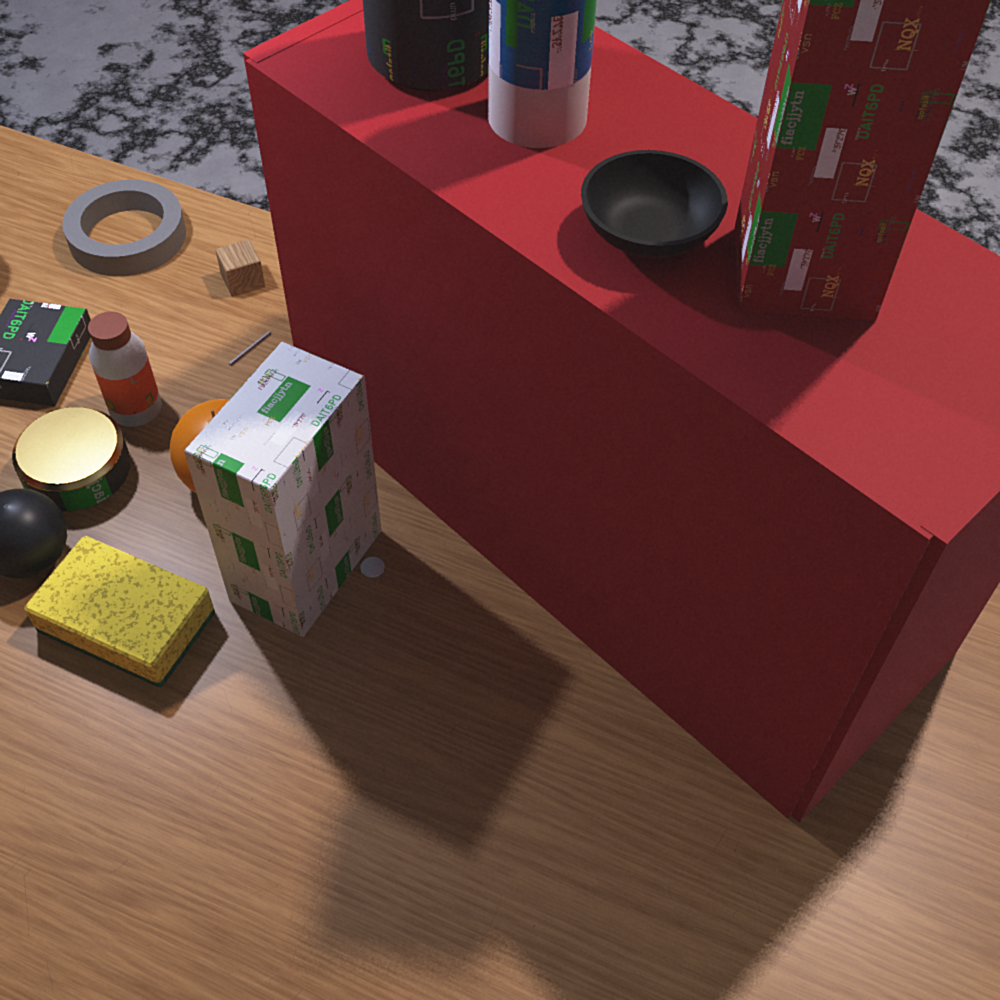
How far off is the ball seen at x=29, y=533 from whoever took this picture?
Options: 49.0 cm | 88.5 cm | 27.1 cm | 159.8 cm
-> 88.5 cm
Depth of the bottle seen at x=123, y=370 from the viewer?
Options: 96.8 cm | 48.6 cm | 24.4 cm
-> 96.8 cm
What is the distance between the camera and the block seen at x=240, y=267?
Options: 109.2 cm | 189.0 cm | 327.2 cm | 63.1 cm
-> 109.2 cm
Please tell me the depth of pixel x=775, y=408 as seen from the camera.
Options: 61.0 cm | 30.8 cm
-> 61.0 cm
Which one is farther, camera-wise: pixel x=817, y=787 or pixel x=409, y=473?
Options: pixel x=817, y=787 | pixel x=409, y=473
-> pixel x=409, y=473
